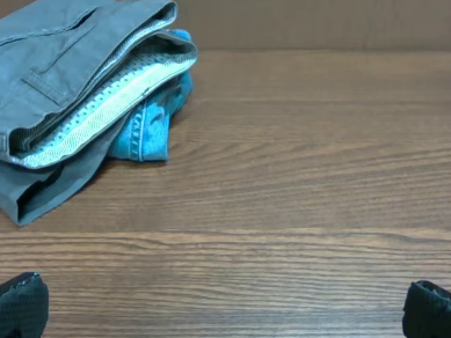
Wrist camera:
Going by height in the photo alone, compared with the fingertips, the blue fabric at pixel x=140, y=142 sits higher.
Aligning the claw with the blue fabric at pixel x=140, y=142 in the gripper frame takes 8 centimetres left and 7 centimetres down.
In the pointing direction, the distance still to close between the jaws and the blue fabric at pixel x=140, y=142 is 26 centimetres.
